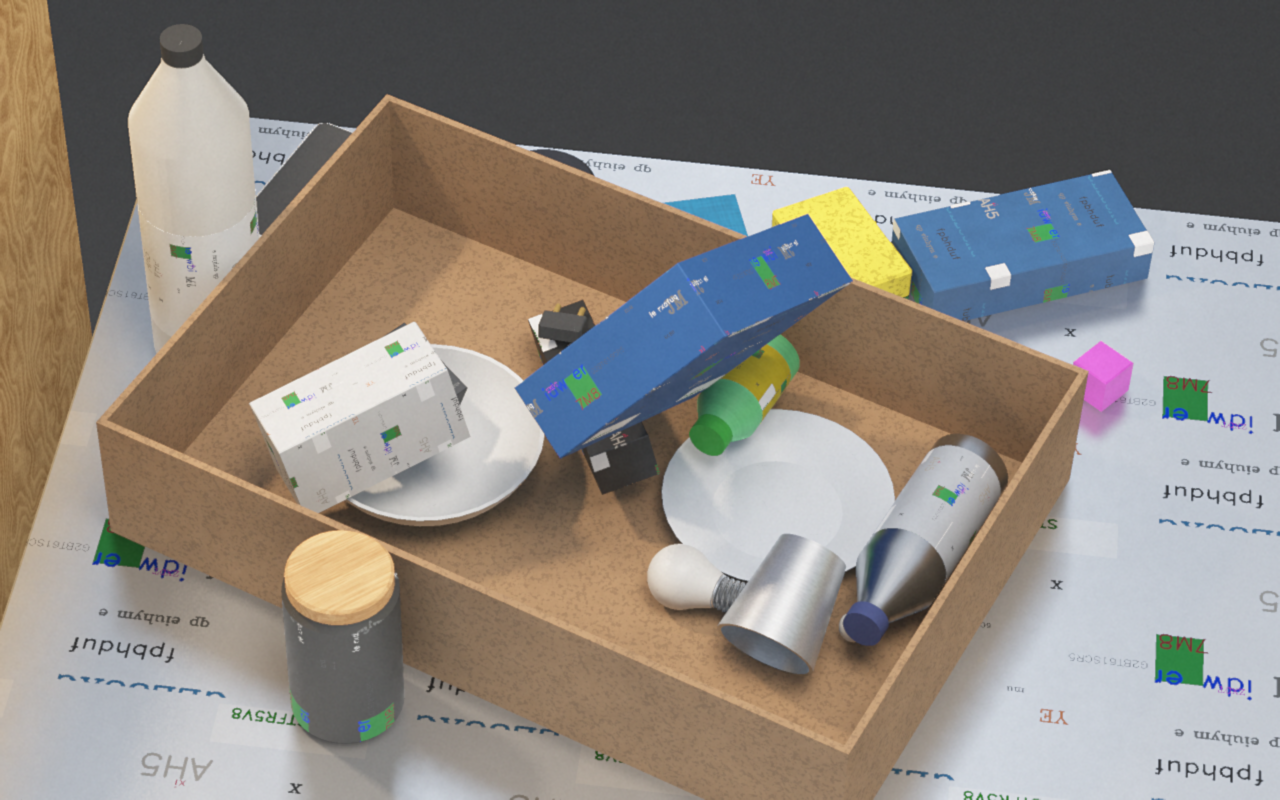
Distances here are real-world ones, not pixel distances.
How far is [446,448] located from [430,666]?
0.17 meters

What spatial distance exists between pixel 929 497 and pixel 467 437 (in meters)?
0.34

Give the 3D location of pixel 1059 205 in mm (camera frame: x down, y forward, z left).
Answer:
(-155, 2760, -335)

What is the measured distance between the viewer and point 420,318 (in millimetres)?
2713

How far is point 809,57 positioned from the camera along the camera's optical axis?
4173 millimetres

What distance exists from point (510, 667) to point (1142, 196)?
1.79 meters

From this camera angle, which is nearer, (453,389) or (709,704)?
(709,704)

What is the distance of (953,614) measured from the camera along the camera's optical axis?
2423 millimetres

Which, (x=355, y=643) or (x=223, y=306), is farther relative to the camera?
(x=223, y=306)

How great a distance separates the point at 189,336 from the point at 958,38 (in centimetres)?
184.7

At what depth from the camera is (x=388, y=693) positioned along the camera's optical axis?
7.909 feet

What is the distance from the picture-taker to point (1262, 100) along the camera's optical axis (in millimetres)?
4139

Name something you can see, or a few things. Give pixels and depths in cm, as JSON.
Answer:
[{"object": "bulb", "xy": [690, 580], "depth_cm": 248.8}, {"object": "plate", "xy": [777, 492], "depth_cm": 259.4}]

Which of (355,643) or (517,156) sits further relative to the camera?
(517,156)

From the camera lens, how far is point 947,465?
252.9 cm

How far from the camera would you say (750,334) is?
2.42 meters

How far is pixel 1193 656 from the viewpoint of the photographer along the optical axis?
98.64 inches

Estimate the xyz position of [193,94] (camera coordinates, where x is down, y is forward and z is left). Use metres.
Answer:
(-0.219, 2.482, 0.320)
